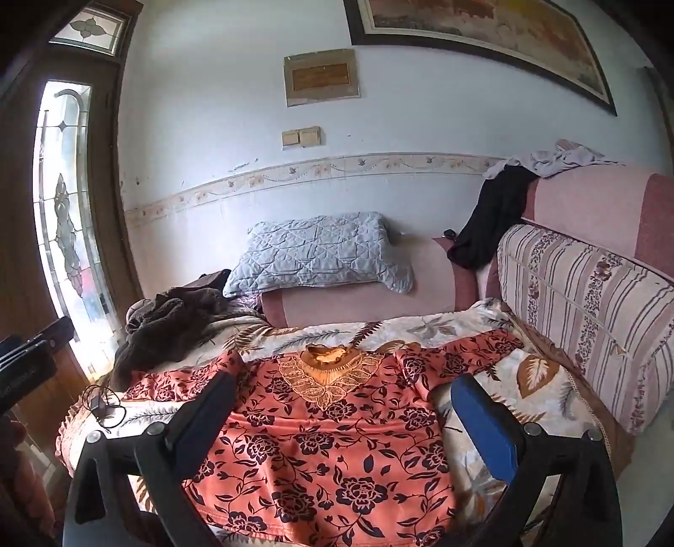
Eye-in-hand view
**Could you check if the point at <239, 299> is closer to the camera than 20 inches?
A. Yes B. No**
B

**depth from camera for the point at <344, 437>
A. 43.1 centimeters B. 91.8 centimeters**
A

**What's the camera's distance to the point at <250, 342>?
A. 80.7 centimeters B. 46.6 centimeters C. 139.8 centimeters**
A

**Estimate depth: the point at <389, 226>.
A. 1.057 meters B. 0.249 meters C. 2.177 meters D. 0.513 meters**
A

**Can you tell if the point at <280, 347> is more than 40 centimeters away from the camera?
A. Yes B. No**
A

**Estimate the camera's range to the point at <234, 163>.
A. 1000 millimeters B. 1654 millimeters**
A

